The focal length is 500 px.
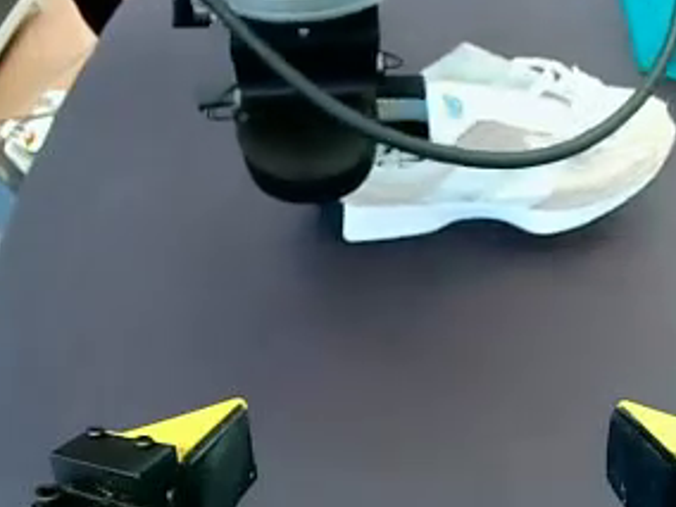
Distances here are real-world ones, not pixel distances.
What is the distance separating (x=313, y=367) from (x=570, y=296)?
21.1 cm

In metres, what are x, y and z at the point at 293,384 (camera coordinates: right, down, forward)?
(-0.035, 0.097, 0.367)

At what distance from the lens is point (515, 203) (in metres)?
0.349

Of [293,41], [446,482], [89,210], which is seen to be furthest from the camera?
[89,210]

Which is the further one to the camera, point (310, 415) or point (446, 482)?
point (310, 415)

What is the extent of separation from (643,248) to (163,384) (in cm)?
42.0

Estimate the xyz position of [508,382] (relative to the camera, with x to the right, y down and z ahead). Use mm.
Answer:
(125, 98, 352)

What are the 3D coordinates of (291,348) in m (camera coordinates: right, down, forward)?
(-0.036, 0.072, 0.377)

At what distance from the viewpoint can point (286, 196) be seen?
0.235 m

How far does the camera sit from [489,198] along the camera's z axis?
0.349 metres

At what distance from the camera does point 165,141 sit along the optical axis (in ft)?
1.520

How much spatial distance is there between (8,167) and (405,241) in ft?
2.502

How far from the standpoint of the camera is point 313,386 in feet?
1.197

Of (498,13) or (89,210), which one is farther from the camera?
(498,13)

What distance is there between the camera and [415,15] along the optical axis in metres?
0.507

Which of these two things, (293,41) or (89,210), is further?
(89,210)

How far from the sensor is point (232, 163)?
1.464 feet

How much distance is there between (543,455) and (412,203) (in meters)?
0.212

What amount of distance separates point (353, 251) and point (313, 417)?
13.5 cm

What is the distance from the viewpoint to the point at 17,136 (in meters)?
0.962

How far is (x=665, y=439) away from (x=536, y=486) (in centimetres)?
28.6

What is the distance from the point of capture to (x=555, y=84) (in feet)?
1.075

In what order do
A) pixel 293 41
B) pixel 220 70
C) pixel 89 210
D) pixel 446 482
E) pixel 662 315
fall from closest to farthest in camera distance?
1. pixel 293 41
2. pixel 446 482
3. pixel 662 315
4. pixel 89 210
5. pixel 220 70
